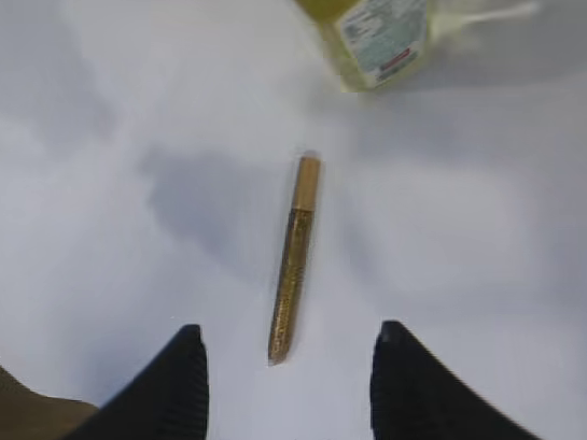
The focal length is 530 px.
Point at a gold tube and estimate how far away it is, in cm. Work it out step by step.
Position in the image: (296, 242)
Opposite edges: (278, 363), (310, 158)
Apparent size = √((310 - 278)² + (363 - 158)²) = 207 px
Actual size ≈ 12.7 cm
Distance from the camera = focal length · actual size / apparent size = 530 · 12.7 / 207 = 32.5 cm
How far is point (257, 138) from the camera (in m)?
0.340
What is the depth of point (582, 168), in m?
0.292
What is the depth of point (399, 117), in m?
0.318
